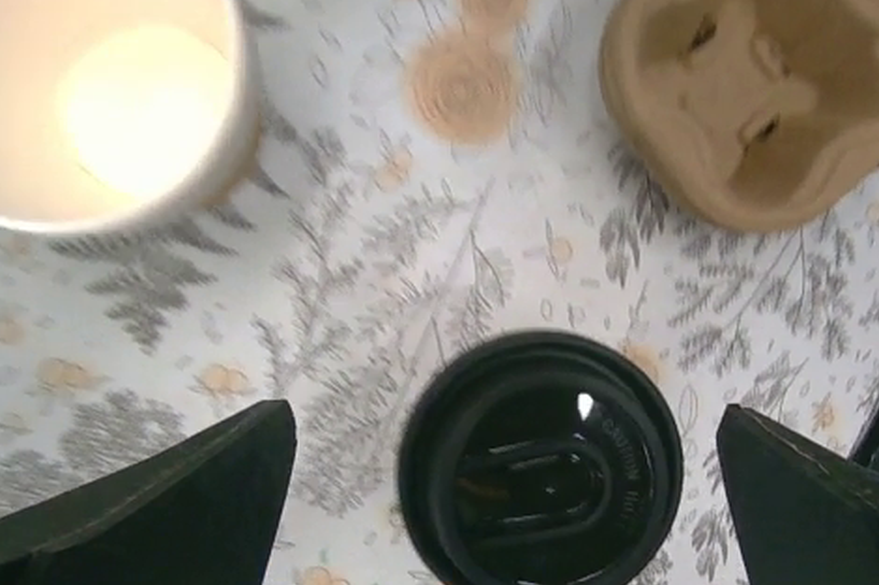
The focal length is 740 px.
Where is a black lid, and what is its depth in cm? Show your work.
Location: (541, 447)
Opposite edges: (399, 473), (681, 473)
Span in pixels = 681 - 399 = 282 px
Real span: about 8.5 cm
Depth = focal length * real span / span in pixels = 740 * 8.5 / 282 = 22.3 cm
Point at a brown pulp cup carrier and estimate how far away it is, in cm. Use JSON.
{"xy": [771, 57], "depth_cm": 29.3}
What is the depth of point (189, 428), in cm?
29.3
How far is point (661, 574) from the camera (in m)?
0.33
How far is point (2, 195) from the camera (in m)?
0.19
